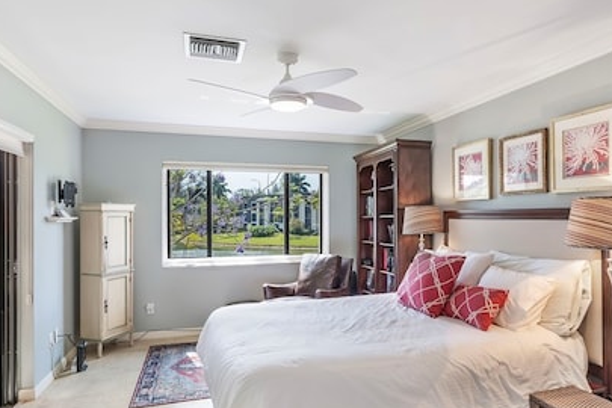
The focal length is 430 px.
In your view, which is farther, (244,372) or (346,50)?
(346,50)

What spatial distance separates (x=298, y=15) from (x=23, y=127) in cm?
231

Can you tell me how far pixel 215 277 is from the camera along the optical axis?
5.30 meters

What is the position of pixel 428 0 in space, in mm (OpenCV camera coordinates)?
(619, -1016, 2164)

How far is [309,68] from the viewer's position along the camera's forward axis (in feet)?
10.3

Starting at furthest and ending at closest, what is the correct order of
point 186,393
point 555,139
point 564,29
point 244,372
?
1. point 186,393
2. point 555,139
3. point 564,29
4. point 244,372

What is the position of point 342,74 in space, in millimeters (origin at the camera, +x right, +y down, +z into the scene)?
(207, -712, 2401)

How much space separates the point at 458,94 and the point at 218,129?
280 centimetres

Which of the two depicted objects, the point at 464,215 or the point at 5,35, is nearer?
the point at 5,35

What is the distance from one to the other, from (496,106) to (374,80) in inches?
41.9

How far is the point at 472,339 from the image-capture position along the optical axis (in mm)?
2291

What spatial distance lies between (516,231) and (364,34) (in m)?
1.86

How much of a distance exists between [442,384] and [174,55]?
258 cm

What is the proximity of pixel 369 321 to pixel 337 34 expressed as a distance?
1.79 metres

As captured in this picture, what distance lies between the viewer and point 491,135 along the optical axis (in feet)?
11.8

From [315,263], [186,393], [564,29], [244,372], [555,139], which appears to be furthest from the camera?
[315,263]

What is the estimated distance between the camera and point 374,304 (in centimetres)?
322

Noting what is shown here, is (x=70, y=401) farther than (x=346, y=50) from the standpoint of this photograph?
Yes

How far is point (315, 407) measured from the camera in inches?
73.9

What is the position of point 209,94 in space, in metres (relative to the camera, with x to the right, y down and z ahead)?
(-0.83, -0.95, 3.84)

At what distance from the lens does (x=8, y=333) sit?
3.37m

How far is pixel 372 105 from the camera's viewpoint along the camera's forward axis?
4.15m

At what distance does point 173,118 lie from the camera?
15.8 feet
